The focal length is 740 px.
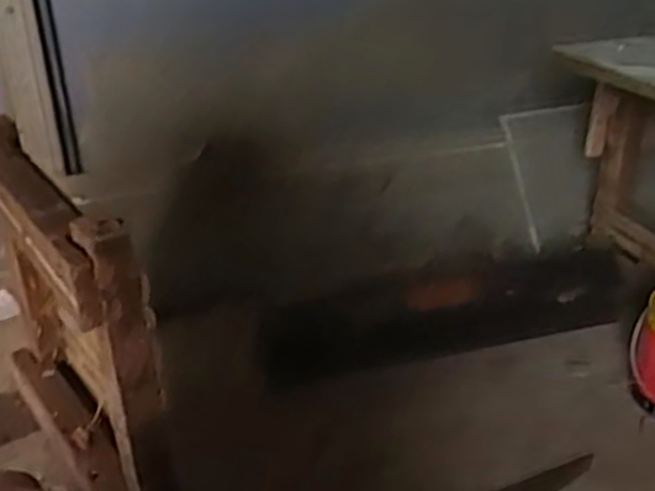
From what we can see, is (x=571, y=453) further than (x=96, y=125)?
No

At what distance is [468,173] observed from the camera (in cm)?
154.9

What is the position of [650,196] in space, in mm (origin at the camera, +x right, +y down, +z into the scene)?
(718, -108, 1599)

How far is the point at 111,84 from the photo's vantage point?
157.4 cm

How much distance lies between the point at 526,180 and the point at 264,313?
68.4cm

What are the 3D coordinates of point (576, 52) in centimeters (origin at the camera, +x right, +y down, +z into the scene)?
(42.5, -33.0, 123.5)

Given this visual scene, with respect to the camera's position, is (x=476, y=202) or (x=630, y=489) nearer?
(x=630, y=489)

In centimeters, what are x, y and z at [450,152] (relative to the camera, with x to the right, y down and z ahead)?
(25.9, -19.5, 153.2)

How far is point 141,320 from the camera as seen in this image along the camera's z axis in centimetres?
66.6

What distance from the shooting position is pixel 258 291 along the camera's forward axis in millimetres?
1265

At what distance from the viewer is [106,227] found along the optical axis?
651mm

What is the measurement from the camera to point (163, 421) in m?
1.052

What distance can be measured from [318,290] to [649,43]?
2.519 ft

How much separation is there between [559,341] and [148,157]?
92.1cm

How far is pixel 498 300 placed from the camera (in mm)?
1233

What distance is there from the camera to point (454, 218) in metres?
1.535

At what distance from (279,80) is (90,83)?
1.323 ft

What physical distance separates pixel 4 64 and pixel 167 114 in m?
0.424

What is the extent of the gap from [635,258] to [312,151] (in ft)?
2.140

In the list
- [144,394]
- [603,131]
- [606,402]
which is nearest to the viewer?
[144,394]

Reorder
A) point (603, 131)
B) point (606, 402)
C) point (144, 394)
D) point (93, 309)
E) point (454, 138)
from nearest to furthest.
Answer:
1. point (93, 309)
2. point (144, 394)
3. point (606, 402)
4. point (603, 131)
5. point (454, 138)

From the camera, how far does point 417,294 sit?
1.264 meters

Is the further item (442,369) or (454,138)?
(454,138)
